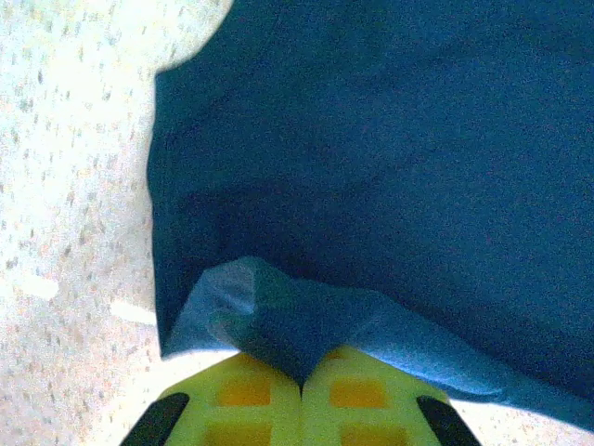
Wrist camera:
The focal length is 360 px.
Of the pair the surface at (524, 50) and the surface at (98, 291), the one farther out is the surface at (524, 50).
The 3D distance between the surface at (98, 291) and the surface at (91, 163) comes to 69mm.
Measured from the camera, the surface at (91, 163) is 182mm away.
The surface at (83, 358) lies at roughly 202mm from the camera.
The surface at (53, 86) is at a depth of 170mm.
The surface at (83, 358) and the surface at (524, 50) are 332mm apart.
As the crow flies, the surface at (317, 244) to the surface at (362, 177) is 50mm.
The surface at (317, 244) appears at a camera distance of 227mm.
